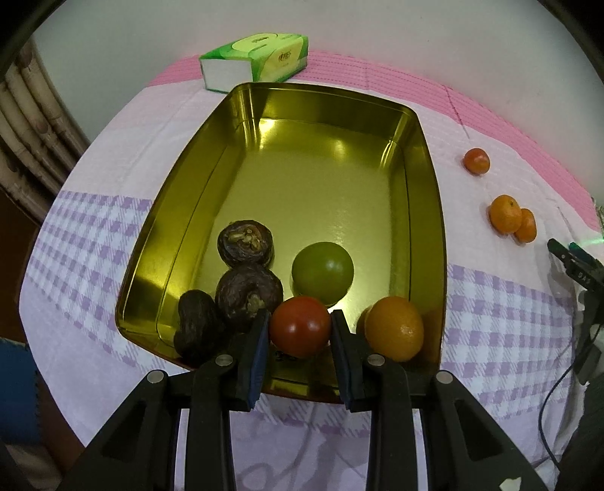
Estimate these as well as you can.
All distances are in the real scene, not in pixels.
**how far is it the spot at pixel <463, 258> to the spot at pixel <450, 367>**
Roughly 9 centimeters

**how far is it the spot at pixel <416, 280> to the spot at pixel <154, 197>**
Roughly 23 centimeters

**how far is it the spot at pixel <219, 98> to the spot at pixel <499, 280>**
Roughly 39 centimeters

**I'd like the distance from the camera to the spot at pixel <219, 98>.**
Roughly 24 centimeters

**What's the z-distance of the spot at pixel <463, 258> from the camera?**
Roughly 17 centimeters

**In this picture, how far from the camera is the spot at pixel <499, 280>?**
Roughly 16 centimeters

